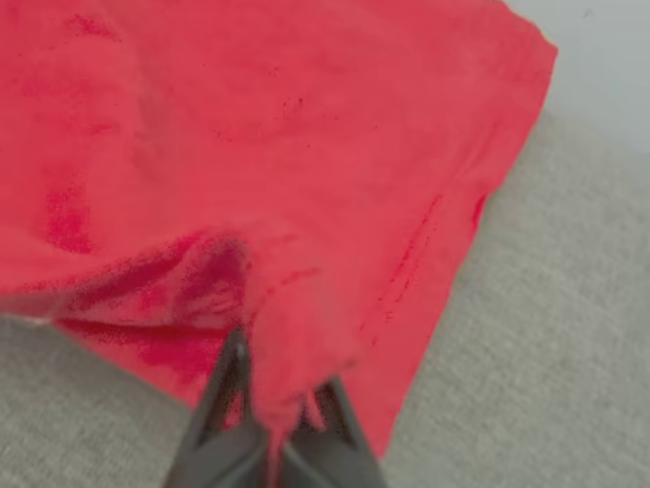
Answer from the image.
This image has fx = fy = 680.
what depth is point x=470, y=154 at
236 mm

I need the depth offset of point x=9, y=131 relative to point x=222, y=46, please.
-55 mm

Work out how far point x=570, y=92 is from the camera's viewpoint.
444 mm

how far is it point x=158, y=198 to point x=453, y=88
127 mm

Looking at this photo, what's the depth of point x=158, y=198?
176 mm

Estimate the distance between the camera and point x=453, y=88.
255 mm

